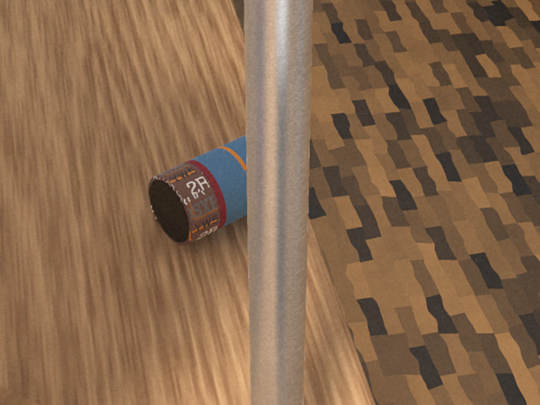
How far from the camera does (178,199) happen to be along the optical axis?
1.378 feet

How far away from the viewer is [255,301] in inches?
10.89

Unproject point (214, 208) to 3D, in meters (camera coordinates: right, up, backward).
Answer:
(-0.019, -0.002, -0.425)

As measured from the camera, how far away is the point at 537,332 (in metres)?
1.29

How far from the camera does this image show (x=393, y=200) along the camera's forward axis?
1.46 m

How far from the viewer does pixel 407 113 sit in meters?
1.60

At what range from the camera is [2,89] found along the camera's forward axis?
0.51 m

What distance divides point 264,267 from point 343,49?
1478 mm

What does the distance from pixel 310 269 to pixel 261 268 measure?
157mm

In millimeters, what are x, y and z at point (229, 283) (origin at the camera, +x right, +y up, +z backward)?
(-13, -27, -420)

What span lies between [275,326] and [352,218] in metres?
1.16

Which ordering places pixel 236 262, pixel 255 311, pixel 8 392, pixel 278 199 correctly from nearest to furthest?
pixel 278 199
pixel 255 311
pixel 8 392
pixel 236 262

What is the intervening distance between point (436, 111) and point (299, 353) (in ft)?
4.40

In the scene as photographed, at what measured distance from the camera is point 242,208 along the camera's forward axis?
0.43 metres

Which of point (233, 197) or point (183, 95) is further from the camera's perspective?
point (183, 95)

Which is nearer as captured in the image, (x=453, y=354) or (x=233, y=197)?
(x=233, y=197)

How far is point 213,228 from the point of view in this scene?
0.43 meters

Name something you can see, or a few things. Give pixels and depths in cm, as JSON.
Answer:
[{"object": "battery", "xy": [202, 193], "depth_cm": 42.2}]
